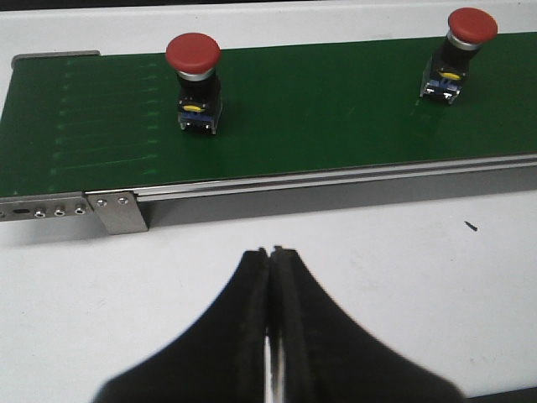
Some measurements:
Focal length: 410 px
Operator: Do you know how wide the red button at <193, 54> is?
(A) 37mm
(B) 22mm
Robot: A
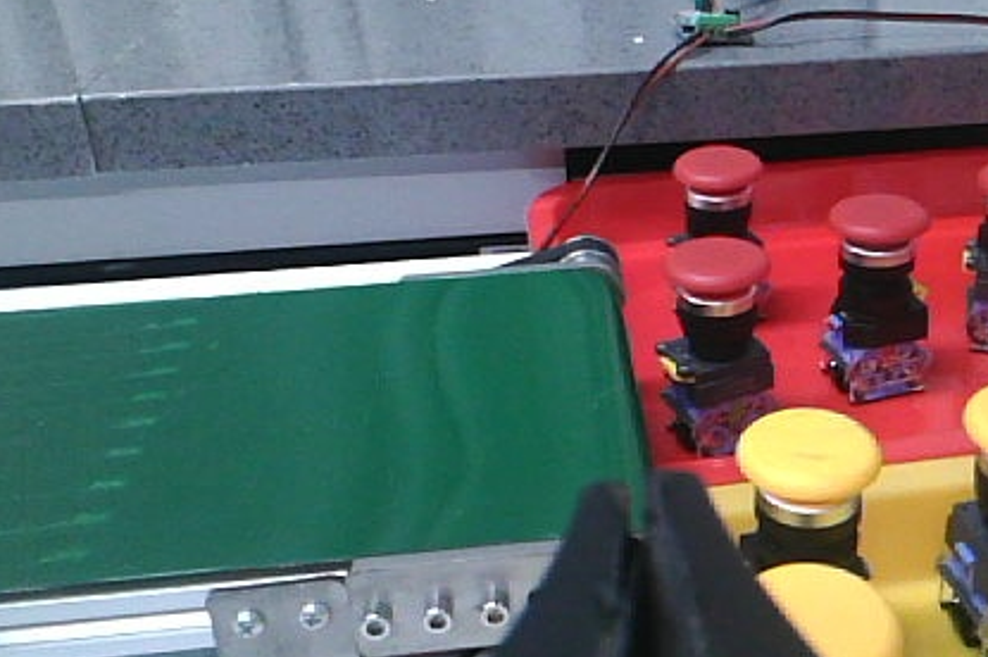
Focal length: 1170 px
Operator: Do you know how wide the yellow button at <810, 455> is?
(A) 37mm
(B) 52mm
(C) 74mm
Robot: A
